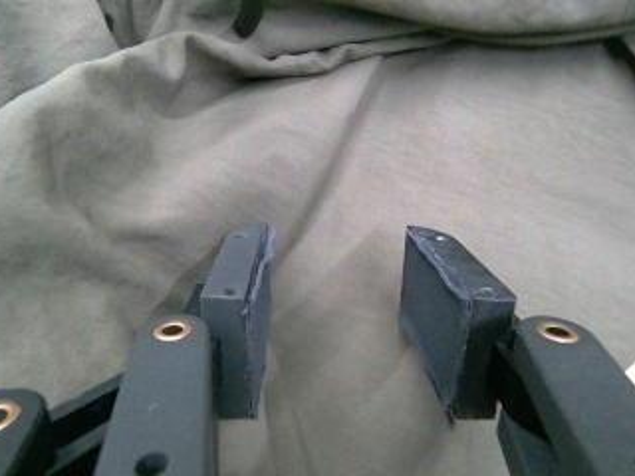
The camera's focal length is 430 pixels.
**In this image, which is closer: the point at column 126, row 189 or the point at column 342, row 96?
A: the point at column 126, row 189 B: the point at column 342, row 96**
A

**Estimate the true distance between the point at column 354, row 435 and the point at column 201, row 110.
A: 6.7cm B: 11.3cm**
B

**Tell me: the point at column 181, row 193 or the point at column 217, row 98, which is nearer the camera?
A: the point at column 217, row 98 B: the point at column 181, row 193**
B

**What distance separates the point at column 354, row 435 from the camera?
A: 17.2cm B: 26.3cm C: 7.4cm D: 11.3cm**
D

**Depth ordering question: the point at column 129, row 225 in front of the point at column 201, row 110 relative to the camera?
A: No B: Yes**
B

